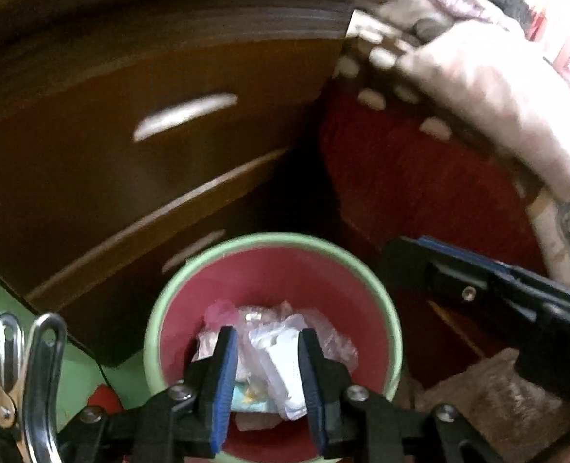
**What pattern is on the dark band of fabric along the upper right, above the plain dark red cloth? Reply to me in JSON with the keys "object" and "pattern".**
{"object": "dark band of fabric", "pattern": "pale polka dots"}

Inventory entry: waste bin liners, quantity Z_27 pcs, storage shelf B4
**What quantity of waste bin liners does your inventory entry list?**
The entry lists a quantity of Z_27 pcs.

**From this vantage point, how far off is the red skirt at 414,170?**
Approx. 319 millimeters.

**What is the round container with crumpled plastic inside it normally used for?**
Holding rubbish

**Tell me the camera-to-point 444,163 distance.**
Approx. 287 millimeters.

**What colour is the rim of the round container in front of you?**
The rim of the round container is light green.

